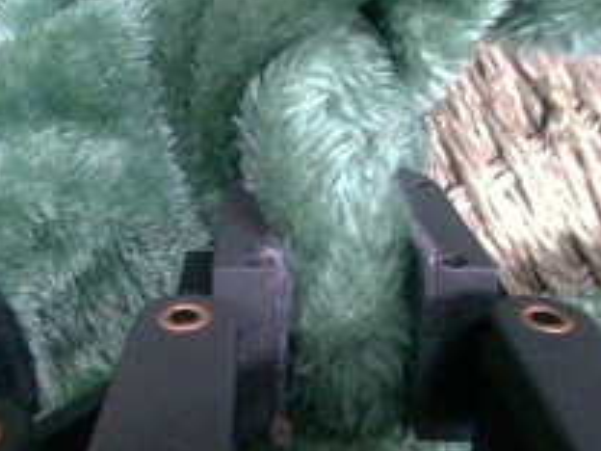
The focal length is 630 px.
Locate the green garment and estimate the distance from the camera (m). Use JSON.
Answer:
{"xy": [93, 180], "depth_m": 0.096}

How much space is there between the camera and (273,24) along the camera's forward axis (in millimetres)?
85

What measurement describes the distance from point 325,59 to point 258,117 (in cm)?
1.2

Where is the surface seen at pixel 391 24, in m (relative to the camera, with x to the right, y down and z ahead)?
(0.013, -0.028, 0.086)

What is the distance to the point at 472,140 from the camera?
5.27 inches

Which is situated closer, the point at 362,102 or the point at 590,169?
the point at 362,102

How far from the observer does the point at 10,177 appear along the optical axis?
9.3 cm

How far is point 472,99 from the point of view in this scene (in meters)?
0.133

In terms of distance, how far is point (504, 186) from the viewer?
13.5cm

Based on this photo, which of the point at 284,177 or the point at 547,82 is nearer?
the point at 284,177

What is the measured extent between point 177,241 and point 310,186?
0.093ft

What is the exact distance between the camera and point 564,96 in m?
0.135

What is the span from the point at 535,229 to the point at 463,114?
0.029 m

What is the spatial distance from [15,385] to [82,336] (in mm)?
12

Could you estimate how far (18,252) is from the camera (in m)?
0.093

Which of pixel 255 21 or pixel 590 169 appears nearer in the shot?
pixel 255 21

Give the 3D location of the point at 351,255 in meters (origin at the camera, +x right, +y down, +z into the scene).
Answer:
(0.006, 0.004, 0.082)

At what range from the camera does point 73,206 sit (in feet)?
0.308
